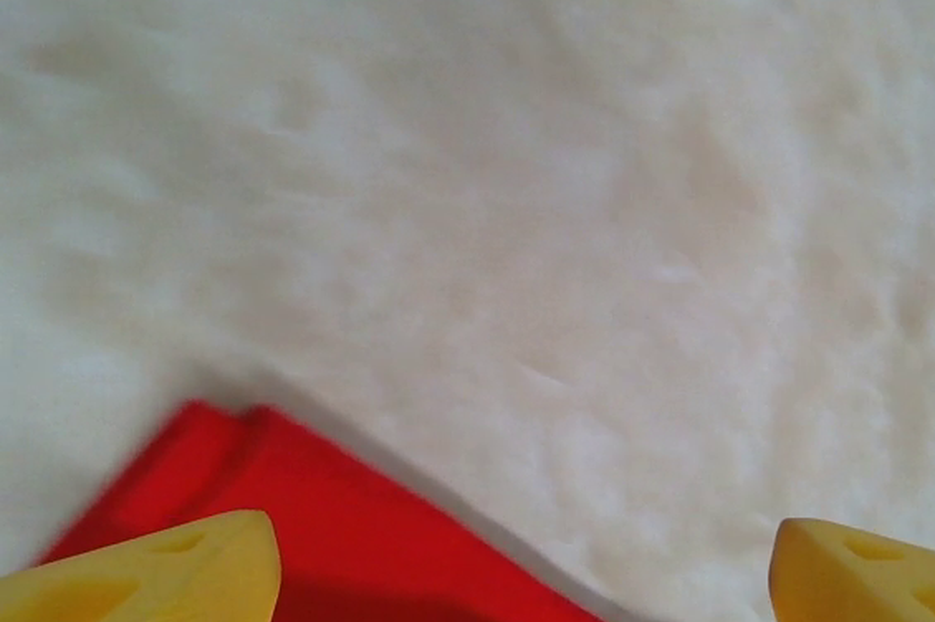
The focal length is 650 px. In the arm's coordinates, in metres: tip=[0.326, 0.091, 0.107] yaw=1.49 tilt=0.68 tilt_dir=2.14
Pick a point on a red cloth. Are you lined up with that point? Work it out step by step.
Red cloth: pixel (399, 607)
Where the gripper would land if lowered straight down: (330, 419)
Error right in the image ≈ 0.018 m
Error up in the image ≈ -0.056 m
Image right, in the arm's axes = (cos(yaw), sin(yaw)) = (cos(1.49), sin(1.49)) = (0.081, 0.997)
Image up, in the arm's axes = (-sin(yaw), cos(yaw)) = (-0.997, 0.081)
Move = error right × image right + error up × image up = 0.018 × (0.081, 0.997) + (-0.056) × (-0.997, 0.081) = (0.057, 0.013) m
Goal = tip + move = (0.326, 0.091) + (0.057, 0.013) = (0.383, 0.104) m
Length of the move = √(0.057² + 0.013²) = 0.058 m
Lined up (within 0.02 m)? 0.058 ≥ 0.02, so no
